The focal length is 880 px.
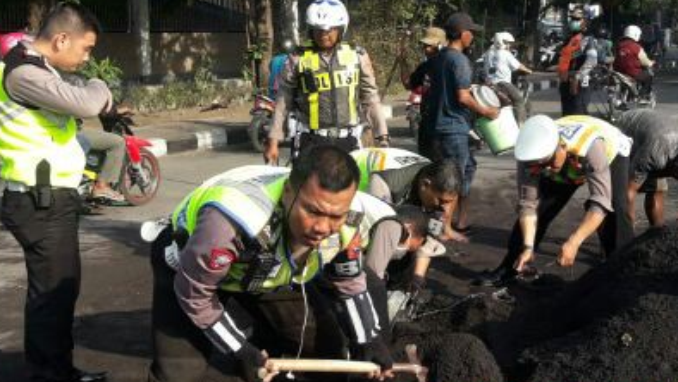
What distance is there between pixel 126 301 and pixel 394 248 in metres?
2.21

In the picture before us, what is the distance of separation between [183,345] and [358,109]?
3002 mm

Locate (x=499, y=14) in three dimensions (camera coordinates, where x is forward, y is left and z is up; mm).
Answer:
(30119, -5527, 6062)

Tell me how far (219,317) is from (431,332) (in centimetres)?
192

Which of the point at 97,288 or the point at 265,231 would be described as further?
the point at 97,288

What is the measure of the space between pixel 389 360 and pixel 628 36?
9482 millimetres

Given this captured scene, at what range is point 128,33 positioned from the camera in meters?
17.3

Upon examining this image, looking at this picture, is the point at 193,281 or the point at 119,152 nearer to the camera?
the point at 193,281

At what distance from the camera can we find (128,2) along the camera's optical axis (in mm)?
17157

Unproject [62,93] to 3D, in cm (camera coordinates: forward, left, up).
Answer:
(359, 113, 40)

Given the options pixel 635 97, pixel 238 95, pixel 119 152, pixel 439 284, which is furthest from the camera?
pixel 238 95

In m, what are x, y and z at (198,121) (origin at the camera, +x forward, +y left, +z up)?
(14.24, 2.28, 1.13)

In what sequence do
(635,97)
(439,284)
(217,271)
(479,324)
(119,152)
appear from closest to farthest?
(217,271) < (479,324) < (439,284) < (119,152) < (635,97)

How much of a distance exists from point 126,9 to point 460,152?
492 inches

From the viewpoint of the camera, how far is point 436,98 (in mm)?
6106

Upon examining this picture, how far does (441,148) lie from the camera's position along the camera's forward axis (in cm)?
616

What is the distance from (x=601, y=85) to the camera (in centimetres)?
1180

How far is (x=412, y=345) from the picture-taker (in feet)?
12.9

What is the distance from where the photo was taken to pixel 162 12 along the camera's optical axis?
58.5ft

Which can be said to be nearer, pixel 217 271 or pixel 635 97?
pixel 217 271

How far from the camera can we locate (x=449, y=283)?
18.3 ft

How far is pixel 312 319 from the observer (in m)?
3.34

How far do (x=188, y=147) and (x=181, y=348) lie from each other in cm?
959
